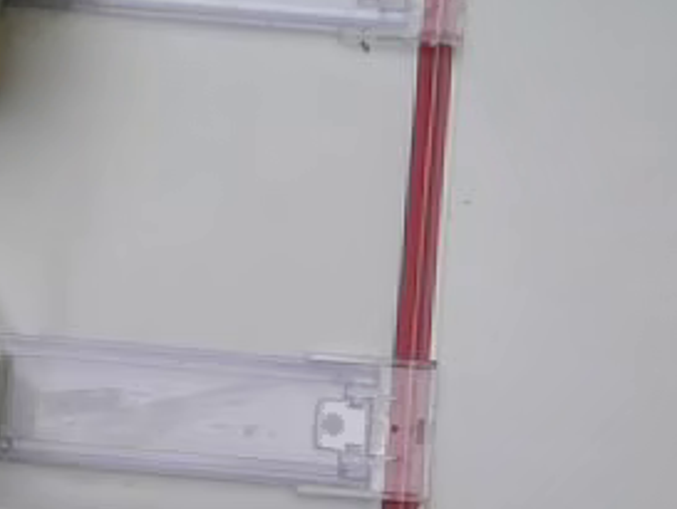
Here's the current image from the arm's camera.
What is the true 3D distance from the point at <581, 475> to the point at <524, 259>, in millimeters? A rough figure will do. About 62 millimeters.
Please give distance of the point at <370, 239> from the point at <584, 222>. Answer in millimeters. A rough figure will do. About 61 millimeters.
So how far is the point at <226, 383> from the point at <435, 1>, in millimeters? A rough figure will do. About 129 millimeters.
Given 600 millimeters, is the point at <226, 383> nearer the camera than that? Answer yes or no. Yes.
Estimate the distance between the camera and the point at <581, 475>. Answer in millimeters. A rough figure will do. About 329 millimeters.
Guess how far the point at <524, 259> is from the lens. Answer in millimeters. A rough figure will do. About 344 millimeters.
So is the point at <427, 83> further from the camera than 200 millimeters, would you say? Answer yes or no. Yes.
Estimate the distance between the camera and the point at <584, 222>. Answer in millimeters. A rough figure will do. About 347 millimeters.
